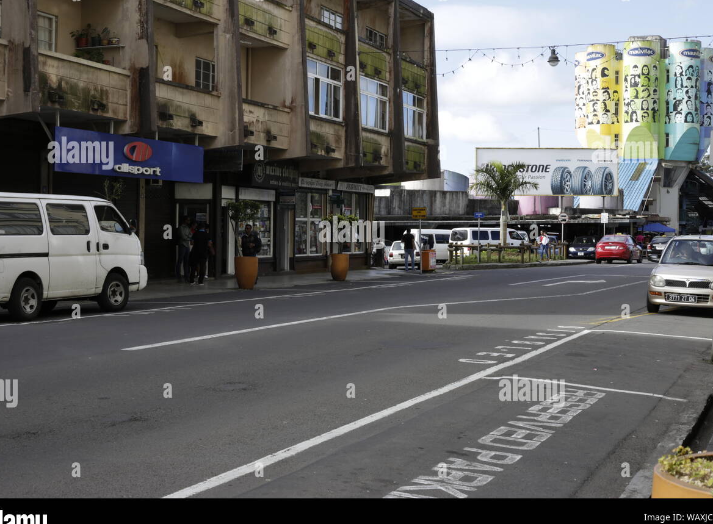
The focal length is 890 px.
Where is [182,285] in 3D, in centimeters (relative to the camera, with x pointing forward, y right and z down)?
(2515, -493, 66)

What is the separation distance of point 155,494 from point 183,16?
73.4ft

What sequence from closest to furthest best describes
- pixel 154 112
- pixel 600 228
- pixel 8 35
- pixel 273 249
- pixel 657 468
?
pixel 657 468
pixel 8 35
pixel 154 112
pixel 273 249
pixel 600 228

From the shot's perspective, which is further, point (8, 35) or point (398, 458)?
point (8, 35)

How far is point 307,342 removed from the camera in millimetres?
12638

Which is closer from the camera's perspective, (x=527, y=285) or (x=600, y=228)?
(x=527, y=285)

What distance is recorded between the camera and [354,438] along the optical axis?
7.12 m

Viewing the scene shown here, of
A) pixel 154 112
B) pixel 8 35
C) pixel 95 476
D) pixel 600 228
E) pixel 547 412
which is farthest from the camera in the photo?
pixel 600 228

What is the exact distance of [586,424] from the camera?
7.97 m

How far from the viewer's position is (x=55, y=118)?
21176 mm

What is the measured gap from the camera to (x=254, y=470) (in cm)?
606

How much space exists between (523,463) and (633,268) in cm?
3704

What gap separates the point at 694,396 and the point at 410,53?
1380 inches

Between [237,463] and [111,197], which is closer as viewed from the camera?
[237,463]

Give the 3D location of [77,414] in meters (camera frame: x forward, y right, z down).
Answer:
(7.70, -2.42, 1.33)

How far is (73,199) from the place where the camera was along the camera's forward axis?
1645 cm

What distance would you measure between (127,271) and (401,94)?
78.0ft

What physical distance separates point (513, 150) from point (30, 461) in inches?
2768

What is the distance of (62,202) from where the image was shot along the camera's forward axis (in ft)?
52.9

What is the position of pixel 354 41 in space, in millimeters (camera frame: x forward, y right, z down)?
(35054, -61, -8717)

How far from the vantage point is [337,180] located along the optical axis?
123ft

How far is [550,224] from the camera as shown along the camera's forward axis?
249 ft
